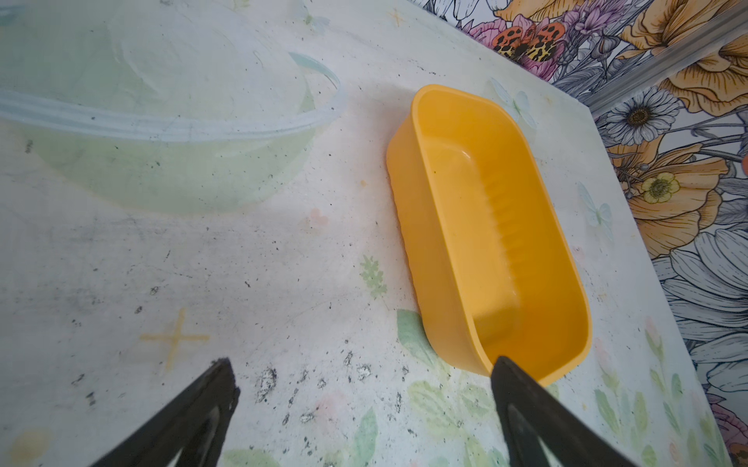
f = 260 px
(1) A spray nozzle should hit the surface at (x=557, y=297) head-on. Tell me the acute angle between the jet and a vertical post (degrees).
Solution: 89 degrees
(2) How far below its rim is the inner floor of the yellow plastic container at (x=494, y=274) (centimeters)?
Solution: 6.5 centimetres
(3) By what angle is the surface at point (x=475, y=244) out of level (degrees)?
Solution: 1 degree
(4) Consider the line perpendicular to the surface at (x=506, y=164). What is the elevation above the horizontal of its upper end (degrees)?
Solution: 3 degrees
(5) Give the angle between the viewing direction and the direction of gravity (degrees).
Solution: 34 degrees
